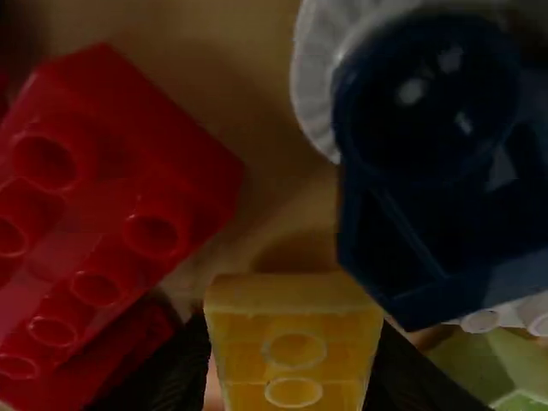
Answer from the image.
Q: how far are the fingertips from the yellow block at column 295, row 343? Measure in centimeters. roughly 2.6 centimeters
